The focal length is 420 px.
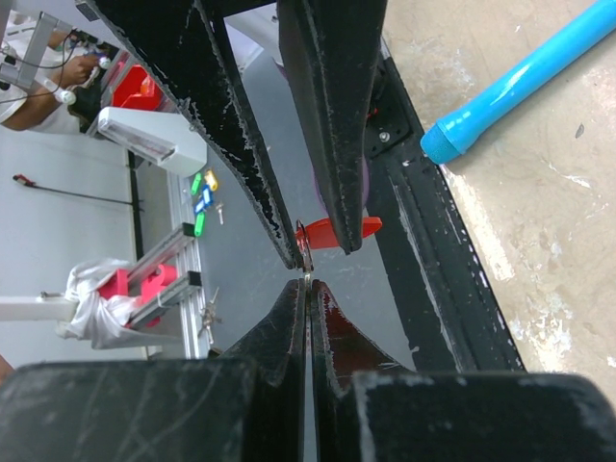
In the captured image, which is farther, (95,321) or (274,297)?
(95,321)

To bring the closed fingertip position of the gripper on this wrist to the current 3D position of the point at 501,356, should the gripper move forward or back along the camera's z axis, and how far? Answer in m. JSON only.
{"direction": "forward", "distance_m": 0.271}

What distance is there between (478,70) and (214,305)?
0.573m

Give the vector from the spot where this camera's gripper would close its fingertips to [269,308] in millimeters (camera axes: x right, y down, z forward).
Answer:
(-62, 96, 522)

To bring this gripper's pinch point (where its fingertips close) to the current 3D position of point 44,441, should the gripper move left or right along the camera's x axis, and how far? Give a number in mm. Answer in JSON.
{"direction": "left", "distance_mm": 19}

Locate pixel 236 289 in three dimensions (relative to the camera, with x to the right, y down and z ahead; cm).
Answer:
(-12.6, 10.2, 73.5)

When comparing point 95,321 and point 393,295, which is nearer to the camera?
point 393,295

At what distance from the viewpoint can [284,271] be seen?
2.153 feet

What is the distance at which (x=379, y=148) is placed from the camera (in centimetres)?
56.8

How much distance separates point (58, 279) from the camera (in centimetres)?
232.6

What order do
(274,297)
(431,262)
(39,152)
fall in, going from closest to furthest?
(431,262) < (274,297) < (39,152)

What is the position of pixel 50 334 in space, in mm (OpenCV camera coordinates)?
(-1317, 529, 2126)

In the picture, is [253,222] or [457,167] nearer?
[457,167]

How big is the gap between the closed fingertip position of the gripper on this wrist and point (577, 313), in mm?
347

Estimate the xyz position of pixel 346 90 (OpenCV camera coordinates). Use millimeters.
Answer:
(8, -30, 90)

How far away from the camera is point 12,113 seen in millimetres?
1461

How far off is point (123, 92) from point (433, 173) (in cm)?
104.9

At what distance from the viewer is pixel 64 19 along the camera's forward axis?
820mm

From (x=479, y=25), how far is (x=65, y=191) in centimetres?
277.6

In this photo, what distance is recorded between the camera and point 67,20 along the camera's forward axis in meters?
0.823

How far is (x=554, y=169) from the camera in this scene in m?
0.417

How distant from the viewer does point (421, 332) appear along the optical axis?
18.84 inches

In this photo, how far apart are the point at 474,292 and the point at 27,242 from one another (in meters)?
2.549

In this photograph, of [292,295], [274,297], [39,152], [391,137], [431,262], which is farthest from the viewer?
[39,152]

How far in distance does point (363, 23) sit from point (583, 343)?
40.6 cm

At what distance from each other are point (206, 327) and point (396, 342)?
40.7 cm

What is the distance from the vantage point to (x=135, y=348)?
46.69 inches
